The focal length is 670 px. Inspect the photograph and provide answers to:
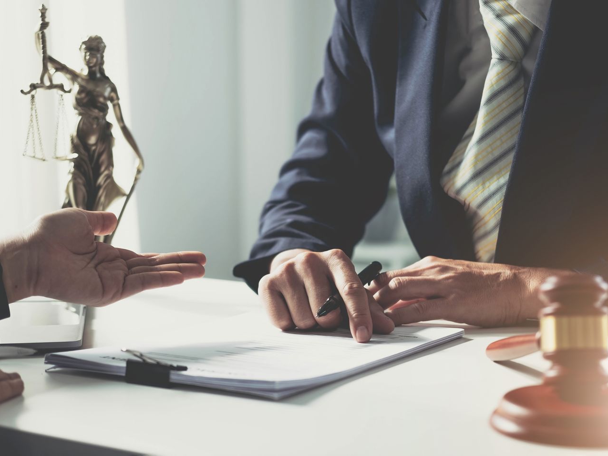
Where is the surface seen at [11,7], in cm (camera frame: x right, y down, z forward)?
(-82, -62, 195)

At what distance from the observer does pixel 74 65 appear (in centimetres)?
209

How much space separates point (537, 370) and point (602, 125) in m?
0.60

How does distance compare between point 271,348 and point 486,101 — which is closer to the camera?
point 271,348

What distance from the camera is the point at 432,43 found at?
1.28 meters

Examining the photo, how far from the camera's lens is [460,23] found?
1312 mm

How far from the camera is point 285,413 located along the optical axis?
1.85ft

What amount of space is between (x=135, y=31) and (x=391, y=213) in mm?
1792

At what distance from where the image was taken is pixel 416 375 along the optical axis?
26.6 inches

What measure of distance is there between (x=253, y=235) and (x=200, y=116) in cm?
60

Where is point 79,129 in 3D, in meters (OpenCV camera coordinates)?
(-0.41, -0.18, 1.27)

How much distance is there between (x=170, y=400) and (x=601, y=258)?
0.73 metres

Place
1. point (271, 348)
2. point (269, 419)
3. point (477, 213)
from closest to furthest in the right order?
point (269, 419) → point (271, 348) → point (477, 213)

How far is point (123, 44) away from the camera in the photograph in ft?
7.97

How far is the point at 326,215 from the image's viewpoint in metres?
1.42

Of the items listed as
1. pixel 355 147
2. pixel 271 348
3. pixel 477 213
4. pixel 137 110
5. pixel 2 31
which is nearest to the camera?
pixel 271 348

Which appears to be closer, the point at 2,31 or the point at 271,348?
the point at 271,348

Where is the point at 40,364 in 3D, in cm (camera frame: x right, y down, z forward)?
(-30, 16, 79)

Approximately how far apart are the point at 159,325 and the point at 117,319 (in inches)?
4.0

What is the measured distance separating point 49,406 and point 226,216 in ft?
8.03

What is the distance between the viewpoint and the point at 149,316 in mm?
1121

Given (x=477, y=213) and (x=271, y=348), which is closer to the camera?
(x=271, y=348)

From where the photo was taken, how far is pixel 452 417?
0.54 metres
